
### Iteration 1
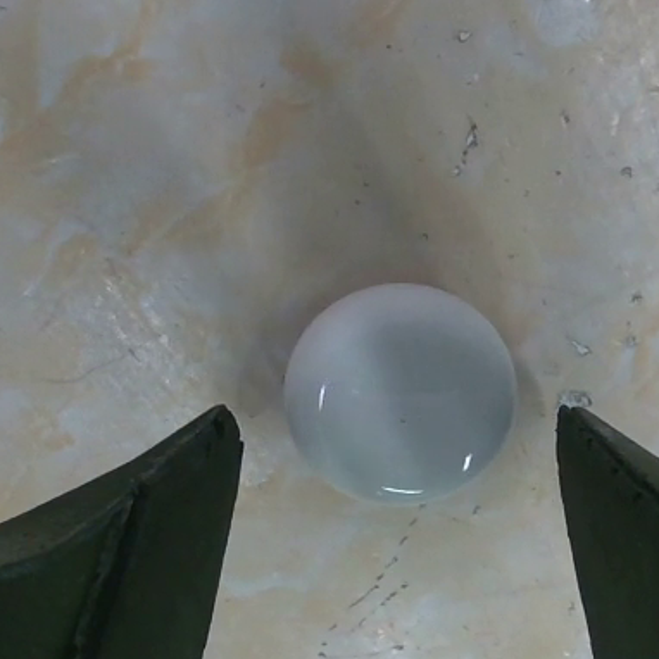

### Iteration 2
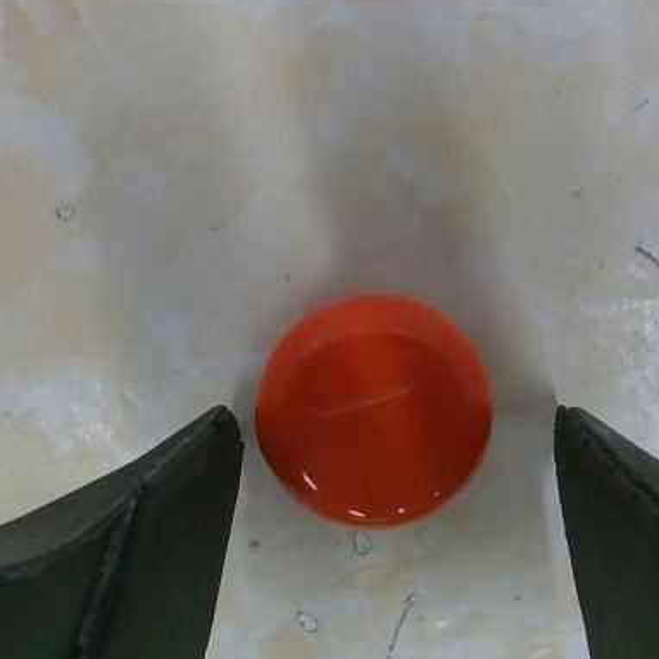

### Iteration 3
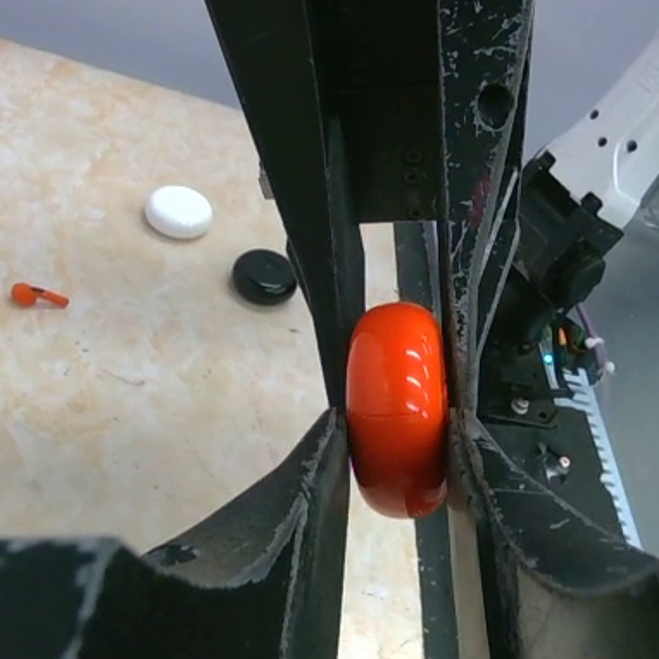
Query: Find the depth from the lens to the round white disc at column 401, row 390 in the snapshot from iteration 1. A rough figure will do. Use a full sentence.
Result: The distance between the lens and the round white disc at column 401, row 390 in the snapshot from iteration 1 is 147 millimetres.
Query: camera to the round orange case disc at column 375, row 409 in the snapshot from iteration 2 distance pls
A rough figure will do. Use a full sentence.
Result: The z-distance from the camera to the round orange case disc at column 375, row 409 in the snapshot from iteration 2 is 139 millimetres.
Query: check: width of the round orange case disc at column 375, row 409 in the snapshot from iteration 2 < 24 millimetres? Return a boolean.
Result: false
